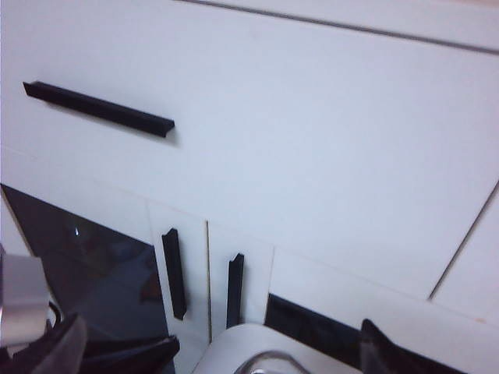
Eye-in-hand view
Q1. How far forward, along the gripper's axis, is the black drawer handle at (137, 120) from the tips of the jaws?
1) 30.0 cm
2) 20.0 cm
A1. 2

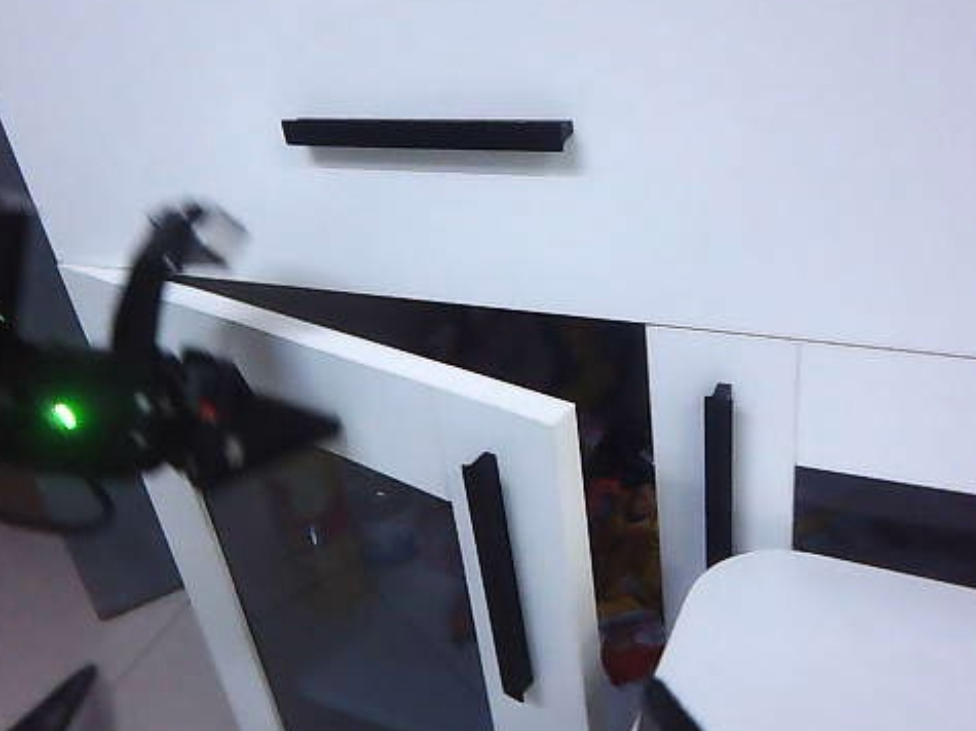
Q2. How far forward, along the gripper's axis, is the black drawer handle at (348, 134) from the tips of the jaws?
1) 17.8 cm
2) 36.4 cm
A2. 2

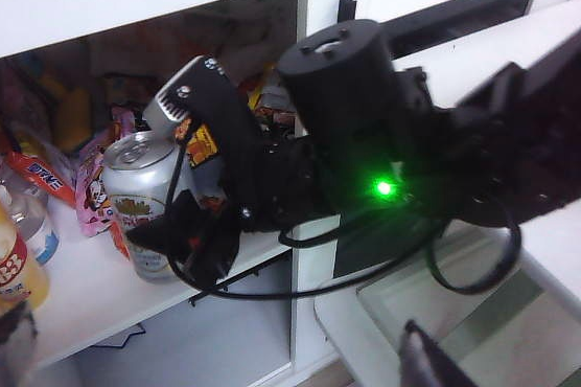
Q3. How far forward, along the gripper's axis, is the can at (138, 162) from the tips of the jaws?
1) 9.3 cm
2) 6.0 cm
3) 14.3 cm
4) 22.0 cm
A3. 4

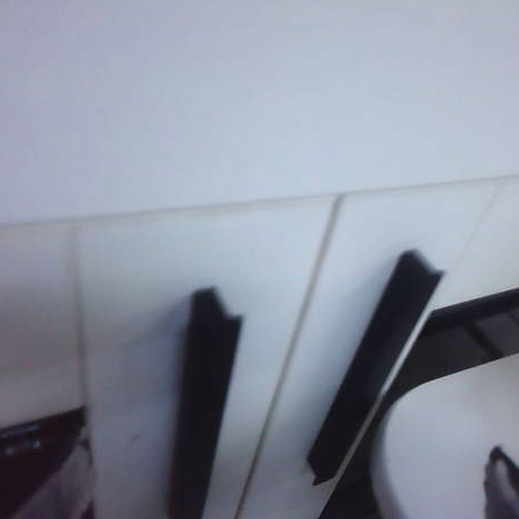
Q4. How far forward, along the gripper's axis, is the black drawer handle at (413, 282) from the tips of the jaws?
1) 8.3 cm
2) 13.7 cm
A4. 1

